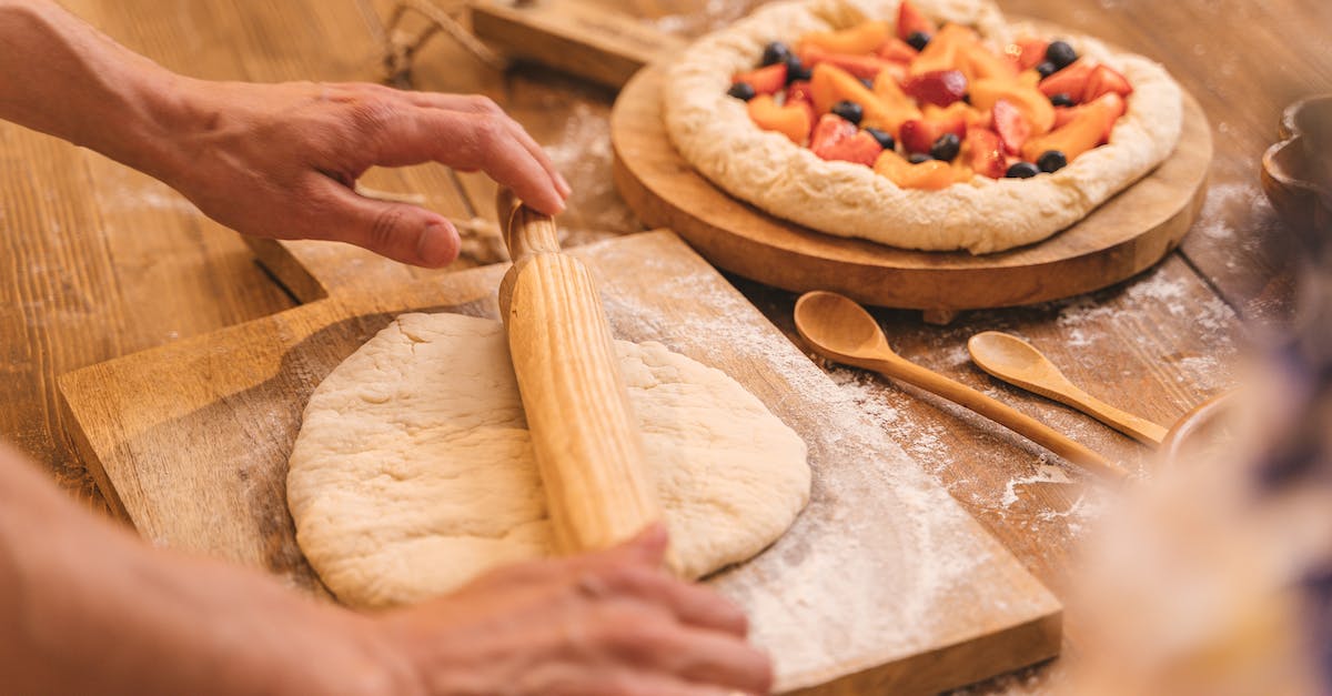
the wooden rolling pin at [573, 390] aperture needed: 4.7 cm
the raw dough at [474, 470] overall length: 24.2 cm
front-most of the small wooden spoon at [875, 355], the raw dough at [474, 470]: the raw dough
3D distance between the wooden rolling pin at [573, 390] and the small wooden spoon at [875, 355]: 21.2 cm
